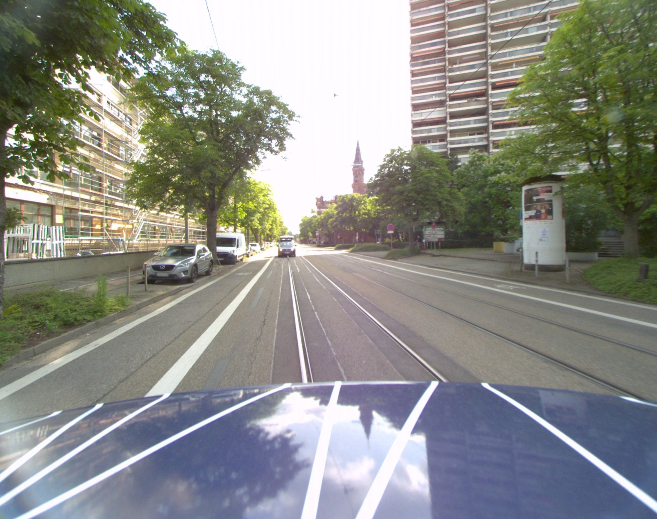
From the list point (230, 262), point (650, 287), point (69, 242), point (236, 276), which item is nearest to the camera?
point (650, 287)

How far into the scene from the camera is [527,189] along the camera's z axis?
1547cm

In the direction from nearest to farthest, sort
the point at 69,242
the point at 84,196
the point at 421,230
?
the point at 69,242 < the point at 84,196 < the point at 421,230

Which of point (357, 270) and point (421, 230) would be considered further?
point (421, 230)

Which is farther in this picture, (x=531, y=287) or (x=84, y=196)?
(x=84, y=196)

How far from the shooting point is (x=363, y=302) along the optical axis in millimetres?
7639

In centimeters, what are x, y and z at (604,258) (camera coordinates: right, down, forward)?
(1501, -7, 1489)

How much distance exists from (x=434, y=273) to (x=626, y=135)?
8142mm

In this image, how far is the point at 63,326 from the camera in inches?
220

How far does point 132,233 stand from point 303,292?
110 ft

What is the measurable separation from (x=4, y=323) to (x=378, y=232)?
50035mm

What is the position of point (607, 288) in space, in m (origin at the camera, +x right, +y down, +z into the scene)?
(8.34, 0.86, 8.26)

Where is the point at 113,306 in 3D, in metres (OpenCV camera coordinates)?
(-5.23, 1.13, 7.33)

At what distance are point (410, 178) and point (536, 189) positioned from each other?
44.2 feet

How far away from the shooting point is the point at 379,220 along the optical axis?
1961 inches

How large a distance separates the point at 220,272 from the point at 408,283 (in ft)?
37.0

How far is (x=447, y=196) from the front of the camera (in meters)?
23.3

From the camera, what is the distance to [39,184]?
5537mm

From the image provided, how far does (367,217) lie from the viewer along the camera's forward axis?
51.9 meters

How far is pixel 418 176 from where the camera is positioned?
23022 mm

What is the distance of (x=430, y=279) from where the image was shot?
11.2 m

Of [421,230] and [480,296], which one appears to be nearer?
[480,296]

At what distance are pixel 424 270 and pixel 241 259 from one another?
16.6 meters
